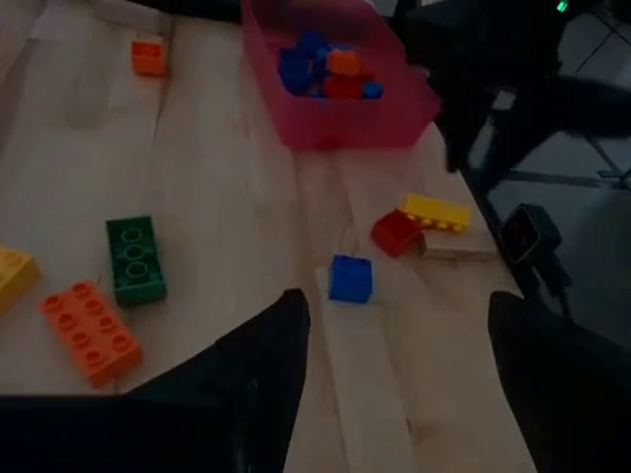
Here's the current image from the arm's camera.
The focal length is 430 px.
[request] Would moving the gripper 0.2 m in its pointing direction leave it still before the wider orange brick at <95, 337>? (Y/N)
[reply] N.
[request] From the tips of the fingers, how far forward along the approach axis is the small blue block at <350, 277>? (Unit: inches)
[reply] 8 in.
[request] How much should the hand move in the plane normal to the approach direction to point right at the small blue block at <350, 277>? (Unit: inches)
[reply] 1 in left; 3 in down.
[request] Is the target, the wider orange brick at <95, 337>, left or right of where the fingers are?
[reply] Left.
